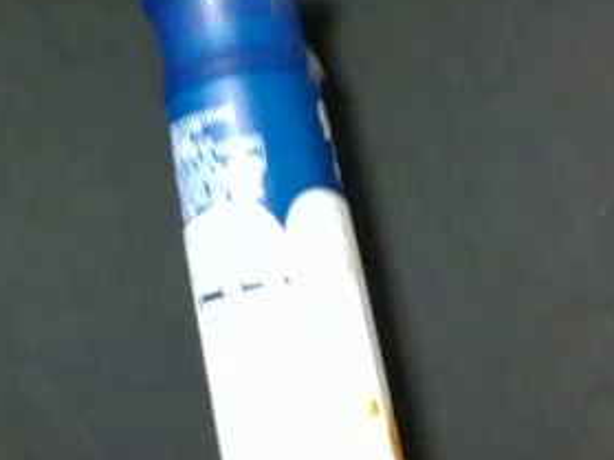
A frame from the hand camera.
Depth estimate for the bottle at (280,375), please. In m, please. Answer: 0.366
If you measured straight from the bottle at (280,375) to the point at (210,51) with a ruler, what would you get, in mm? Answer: 92
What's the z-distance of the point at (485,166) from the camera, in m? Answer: 0.419
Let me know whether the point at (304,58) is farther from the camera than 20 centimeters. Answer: yep
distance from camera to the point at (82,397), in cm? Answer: 40.1
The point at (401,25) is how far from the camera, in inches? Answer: 16.6
